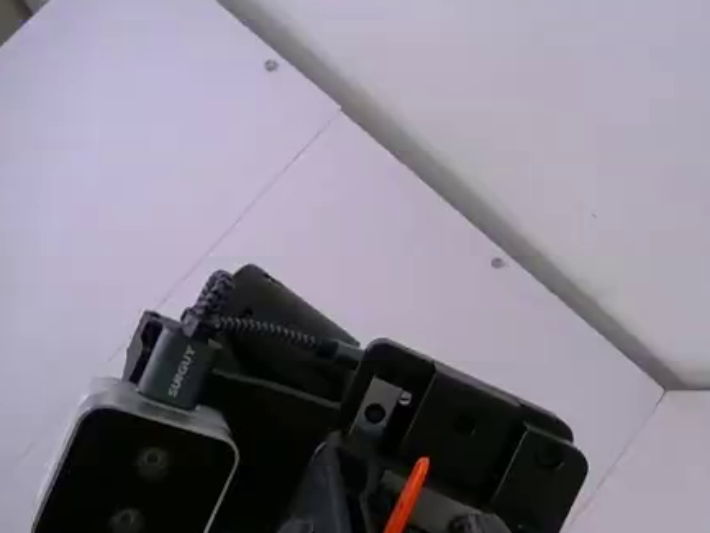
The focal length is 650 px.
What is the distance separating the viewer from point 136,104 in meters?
0.894

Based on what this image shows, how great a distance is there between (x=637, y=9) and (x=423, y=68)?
12.36 inches

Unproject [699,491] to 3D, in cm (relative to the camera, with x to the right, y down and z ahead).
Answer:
(37.5, 24.4, 66.1)

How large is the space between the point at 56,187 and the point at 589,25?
677 mm

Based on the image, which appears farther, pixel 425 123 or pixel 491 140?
pixel 425 123

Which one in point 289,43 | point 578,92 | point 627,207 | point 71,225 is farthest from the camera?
point 289,43

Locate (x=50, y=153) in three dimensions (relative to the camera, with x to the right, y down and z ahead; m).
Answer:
(-0.398, -0.147, 0.873)

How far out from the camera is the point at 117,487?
0.161 meters

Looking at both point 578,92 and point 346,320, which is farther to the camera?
point 346,320

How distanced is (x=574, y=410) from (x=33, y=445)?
70.9 centimetres

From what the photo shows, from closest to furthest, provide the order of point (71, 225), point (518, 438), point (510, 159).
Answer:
point (518, 438) < point (510, 159) < point (71, 225)

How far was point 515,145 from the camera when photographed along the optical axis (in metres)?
0.739

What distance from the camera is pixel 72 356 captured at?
0.828 metres

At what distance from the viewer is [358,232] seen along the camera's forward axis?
88.9 centimetres

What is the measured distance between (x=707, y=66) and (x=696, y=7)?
4.8 centimetres

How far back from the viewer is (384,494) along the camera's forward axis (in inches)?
6.13

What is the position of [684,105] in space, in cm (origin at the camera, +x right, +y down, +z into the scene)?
(26.5, -12.9, 51.1)

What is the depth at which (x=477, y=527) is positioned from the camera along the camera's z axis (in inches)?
3.26

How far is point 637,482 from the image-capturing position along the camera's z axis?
0.773 m

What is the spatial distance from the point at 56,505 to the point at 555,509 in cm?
12.6

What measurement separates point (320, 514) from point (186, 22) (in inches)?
35.19

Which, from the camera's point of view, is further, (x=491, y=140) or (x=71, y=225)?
(x=71, y=225)

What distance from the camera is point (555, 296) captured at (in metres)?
0.896
